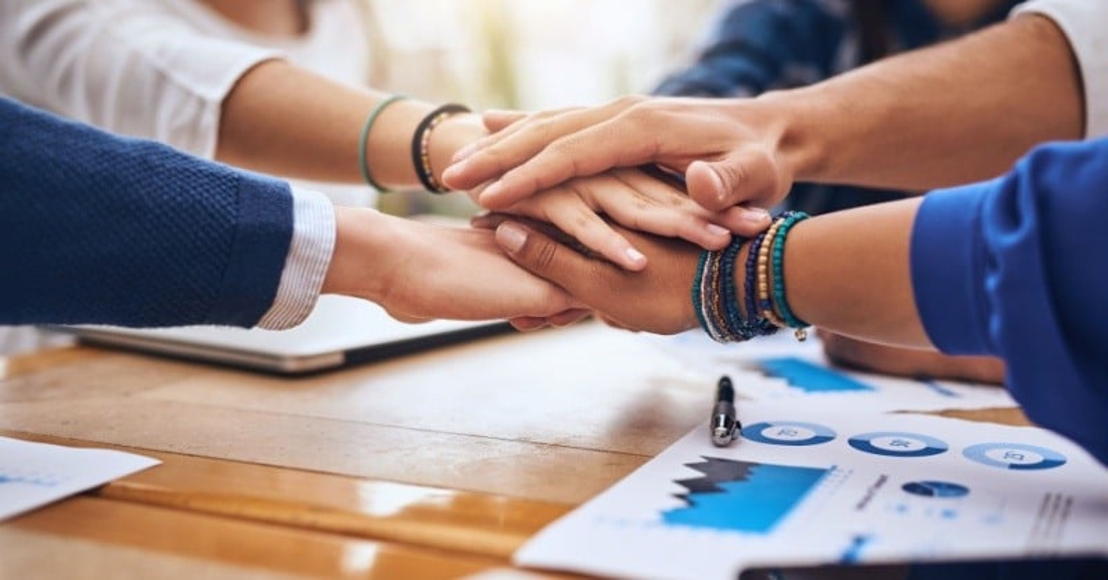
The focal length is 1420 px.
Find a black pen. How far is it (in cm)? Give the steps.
Location: (725, 414)
Opposite edges: (723, 446), (726, 375)
Size in the image = sqrt((726 - 723)^2 + (446 - 375)^2) = 71 px
Physical size: about 3.7 cm
Distance from the camera = focal length * physical size / size in the image = 1420 * 3.7 / 71 = 74.0 cm
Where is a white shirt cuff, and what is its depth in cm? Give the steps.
Location: (304, 260)
Opposite edges: (284, 328), (322, 194)
Size in the image = sqrt((322 - 284)^2 + (328 - 194)^2) = 139 px
Physical size: about 7.4 cm
Distance from the camera = focal length * physical size / size in the image = 1420 * 7.4 / 139 = 75.6 cm
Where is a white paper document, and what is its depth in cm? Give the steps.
Location: (819, 375)
Opposite edges: (647, 339), (1013, 406)
Size in the image = sqrt((1013 - 647)^2 + (406 - 339)^2) = 372 px
Physical size: about 23.4 cm
Distance from the camera = focal length * physical size / size in the image = 1420 * 23.4 / 372 = 89.3 cm
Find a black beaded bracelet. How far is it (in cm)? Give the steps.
Location: (425, 143)
Opposite edges: (424, 187), (439, 107)
Size in the image = sqrt((439 - 424)^2 + (187 - 107)^2) = 81 px
Physical size: about 5.9 cm
Distance from the camera = focal length * physical size / size in the image = 1420 * 5.9 / 81 = 103.4 cm
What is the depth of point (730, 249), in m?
0.801
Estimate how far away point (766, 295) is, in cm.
76.0
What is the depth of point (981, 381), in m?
0.888
